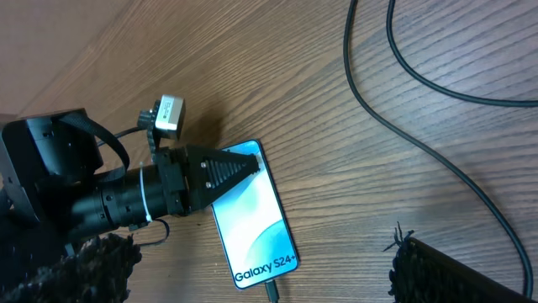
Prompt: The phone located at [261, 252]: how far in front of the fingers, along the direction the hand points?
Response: 17.6 centimetres or so.

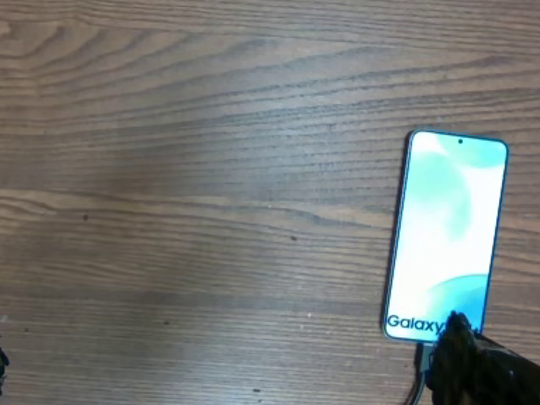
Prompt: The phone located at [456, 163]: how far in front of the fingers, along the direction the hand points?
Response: 24.1 centimetres or so.

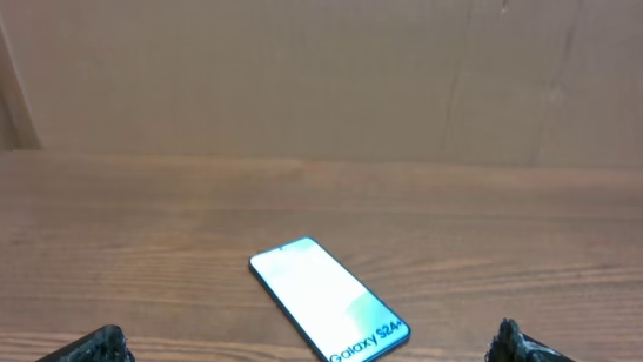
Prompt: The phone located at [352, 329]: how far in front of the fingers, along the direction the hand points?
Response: 16.4 centimetres or so.

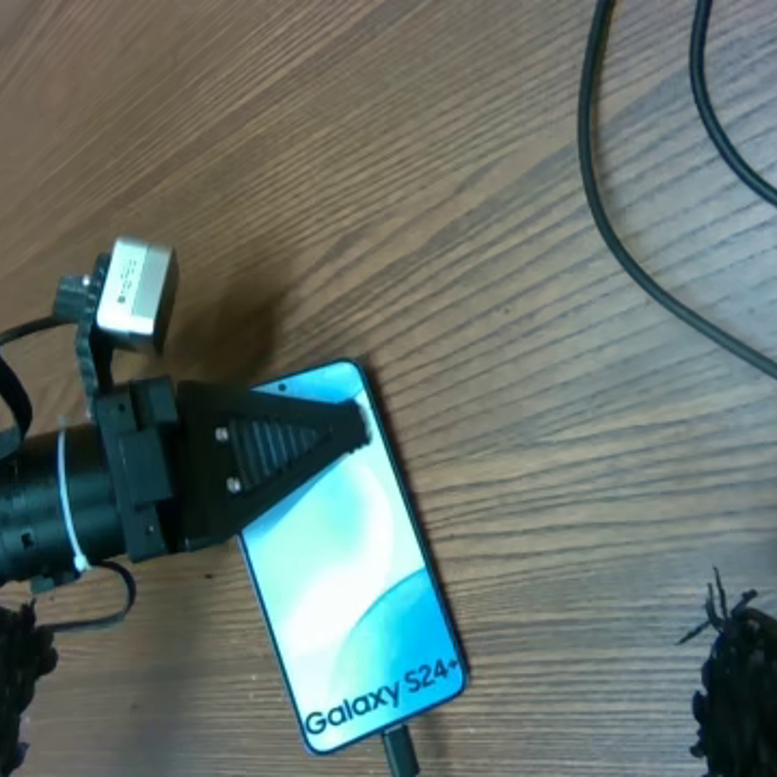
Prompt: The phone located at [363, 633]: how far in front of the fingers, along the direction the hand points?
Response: 17.2 centimetres or so.

